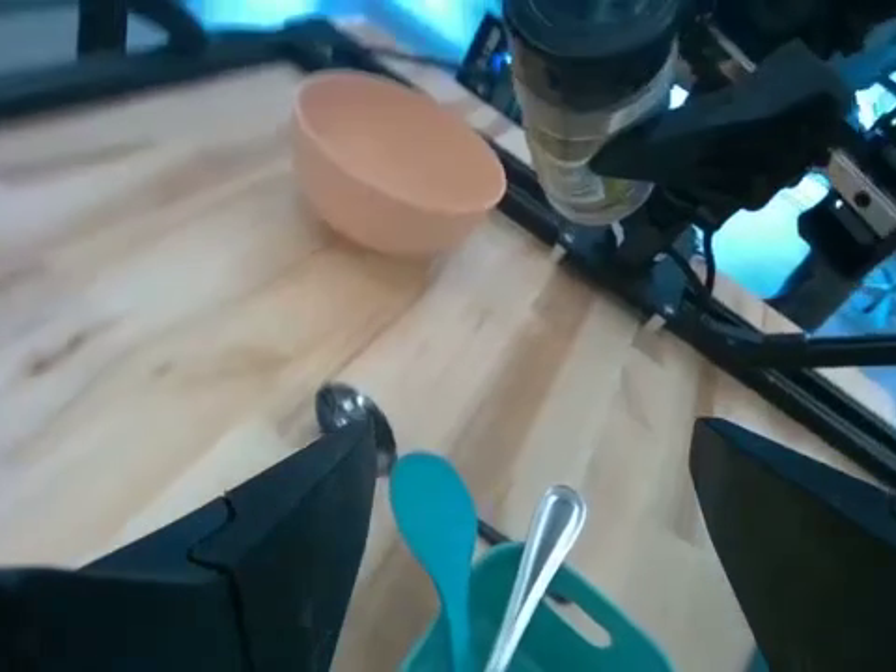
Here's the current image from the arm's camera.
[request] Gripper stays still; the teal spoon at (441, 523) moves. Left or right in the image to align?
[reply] right
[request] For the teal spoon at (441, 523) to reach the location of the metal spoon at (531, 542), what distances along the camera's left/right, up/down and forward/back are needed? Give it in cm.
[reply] 4 to the right; 1 down; 0 back
